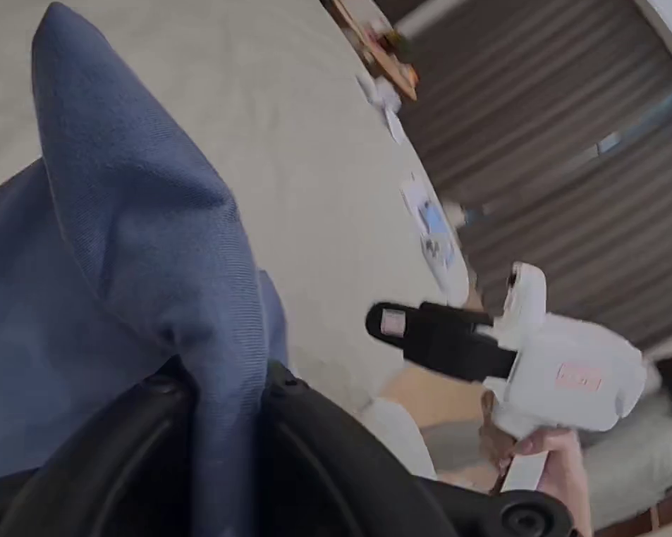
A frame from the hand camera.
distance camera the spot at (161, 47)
39.6cm

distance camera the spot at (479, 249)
318.3cm

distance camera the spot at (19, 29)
23.3cm

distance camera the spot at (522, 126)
285.2cm

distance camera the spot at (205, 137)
40.7cm

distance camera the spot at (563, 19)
248.1cm

